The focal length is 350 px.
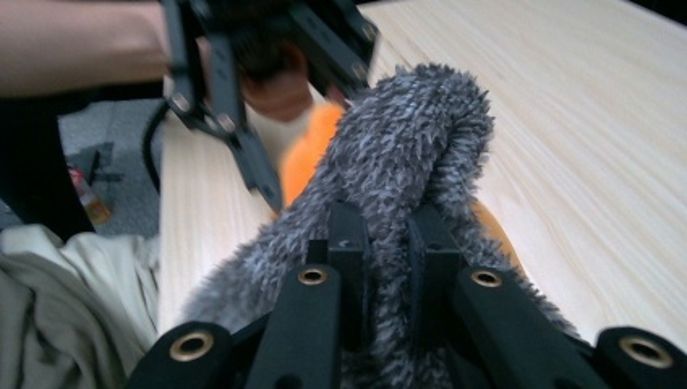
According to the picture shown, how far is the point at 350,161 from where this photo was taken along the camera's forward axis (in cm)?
8.5

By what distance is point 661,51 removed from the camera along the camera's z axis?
15.24 inches

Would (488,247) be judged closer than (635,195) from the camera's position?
Yes

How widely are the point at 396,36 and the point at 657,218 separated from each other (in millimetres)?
325

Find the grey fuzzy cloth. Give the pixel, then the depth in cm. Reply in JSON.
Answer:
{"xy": [413, 153], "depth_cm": 8.0}

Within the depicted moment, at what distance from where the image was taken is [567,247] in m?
0.233

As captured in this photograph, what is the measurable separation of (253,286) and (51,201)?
429mm

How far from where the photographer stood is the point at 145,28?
0.246 metres

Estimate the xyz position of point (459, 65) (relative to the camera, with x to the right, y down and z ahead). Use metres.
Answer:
(0.128, -0.141, 0.386)

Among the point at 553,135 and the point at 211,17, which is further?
the point at 553,135

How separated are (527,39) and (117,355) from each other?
0.526 m

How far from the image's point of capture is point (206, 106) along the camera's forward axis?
0.520 feet

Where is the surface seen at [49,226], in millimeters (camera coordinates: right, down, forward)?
(-336, 36, 400)

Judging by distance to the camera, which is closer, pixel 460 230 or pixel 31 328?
pixel 460 230

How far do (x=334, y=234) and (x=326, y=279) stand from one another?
12 millimetres

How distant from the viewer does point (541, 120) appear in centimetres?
31.9

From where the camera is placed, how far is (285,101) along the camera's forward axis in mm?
220

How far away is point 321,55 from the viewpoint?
0.165 m
